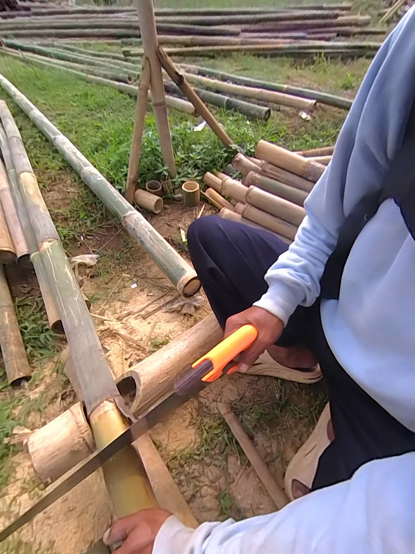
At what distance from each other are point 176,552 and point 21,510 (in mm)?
383

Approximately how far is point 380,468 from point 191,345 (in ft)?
1.229

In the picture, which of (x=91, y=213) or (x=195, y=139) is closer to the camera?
(x=91, y=213)

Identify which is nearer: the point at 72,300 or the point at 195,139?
the point at 72,300

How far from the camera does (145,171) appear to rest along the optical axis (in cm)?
111.5

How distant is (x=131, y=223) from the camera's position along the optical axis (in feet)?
2.809

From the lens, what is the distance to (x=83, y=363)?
0.461 meters

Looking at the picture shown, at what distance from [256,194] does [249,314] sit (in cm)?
67.5

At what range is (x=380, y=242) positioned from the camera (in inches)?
9.42

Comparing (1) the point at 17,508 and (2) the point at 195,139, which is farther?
(2) the point at 195,139

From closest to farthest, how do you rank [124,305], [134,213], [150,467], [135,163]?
[150,467] → [124,305] → [134,213] → [135,163]

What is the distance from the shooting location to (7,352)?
0.619 metres

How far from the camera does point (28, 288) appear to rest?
2.695 ft

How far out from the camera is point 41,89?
189.3 cm

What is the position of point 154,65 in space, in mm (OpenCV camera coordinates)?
(-190, -760, 817)

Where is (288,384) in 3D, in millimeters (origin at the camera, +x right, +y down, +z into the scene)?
(216, 286, 603)

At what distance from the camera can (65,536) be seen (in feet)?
1.379

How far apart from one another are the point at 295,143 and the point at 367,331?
4.806ft

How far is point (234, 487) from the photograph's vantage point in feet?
1.583

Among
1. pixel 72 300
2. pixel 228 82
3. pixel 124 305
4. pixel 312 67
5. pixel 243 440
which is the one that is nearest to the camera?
pixel 243 440

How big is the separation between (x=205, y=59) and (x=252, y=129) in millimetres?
1307

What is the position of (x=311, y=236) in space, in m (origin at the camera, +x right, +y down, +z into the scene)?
(0.169, -0.067, 0.371)

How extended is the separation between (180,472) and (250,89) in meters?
2.229
